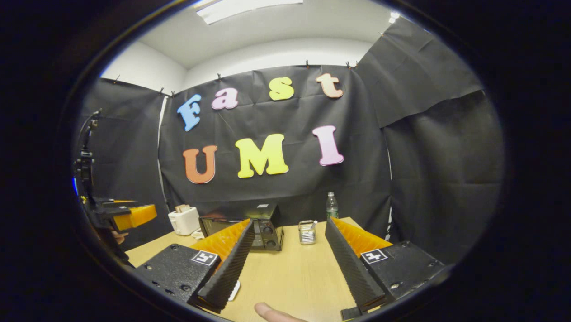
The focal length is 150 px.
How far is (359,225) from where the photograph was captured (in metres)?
0.825

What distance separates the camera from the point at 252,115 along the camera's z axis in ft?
3.331

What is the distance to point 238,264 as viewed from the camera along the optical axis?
0.258 ft

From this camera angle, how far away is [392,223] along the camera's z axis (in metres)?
0.764

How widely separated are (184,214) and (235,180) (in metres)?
0.434

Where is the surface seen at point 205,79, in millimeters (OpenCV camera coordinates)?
(-818, -954, 1084)

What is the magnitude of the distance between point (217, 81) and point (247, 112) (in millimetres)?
543

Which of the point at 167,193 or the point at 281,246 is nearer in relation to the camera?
the point at 281,246

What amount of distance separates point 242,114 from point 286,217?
0.884 m

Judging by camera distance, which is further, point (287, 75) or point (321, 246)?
point (287, 75)

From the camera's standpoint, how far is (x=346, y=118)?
0.928 metres

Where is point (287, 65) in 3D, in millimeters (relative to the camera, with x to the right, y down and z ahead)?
(12, -971, 1042)

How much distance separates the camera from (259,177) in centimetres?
93.3

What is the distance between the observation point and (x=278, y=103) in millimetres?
1011

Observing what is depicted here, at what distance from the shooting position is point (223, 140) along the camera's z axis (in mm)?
988

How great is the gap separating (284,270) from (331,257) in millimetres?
176

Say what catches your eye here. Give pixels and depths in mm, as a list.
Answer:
- oven (264, 231): 487 mm
